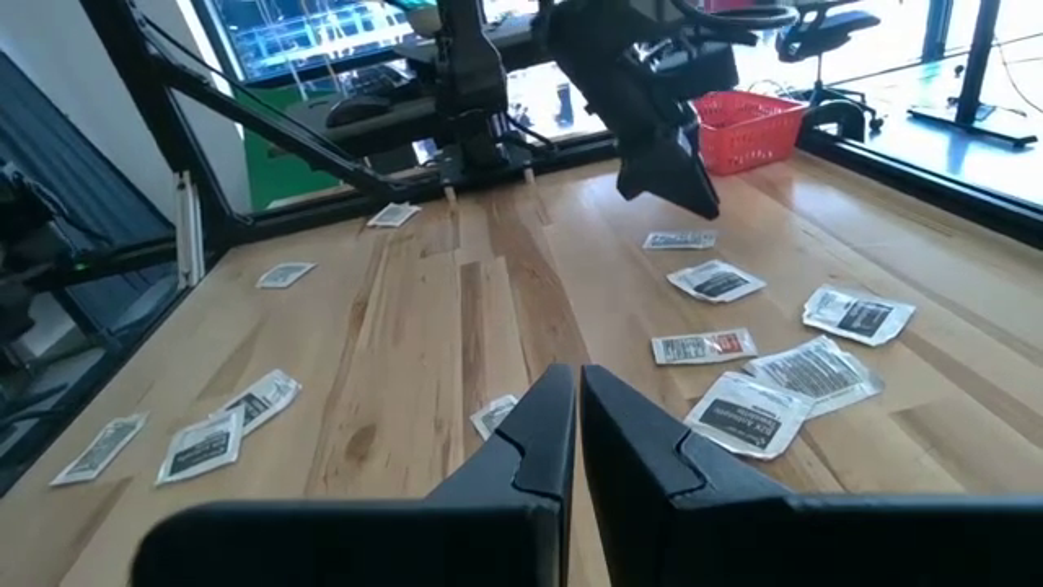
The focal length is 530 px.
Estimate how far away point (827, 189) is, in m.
0.506
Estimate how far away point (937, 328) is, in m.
0.314
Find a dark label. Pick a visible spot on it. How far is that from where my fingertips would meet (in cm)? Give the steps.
Where the fingertips would meet: at (584, 384), depth ~ 10.9 cm
Dark label: at (734, 418), depth ~ 28.3 cm
Ahead = object depth - fingertip depth = 28.3 - 10.9 = 17.4 cm
Right of the fingertips ~ 9.8 cm
Down from the fingertips ~ 4.8 cm
Straight-line distance = sqrt(ahead**2 + right**2 + down**2) = sqrt(17.4**2 + 9.8**2 + 4.8**2) = 20.5 cm
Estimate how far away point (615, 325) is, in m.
0.382
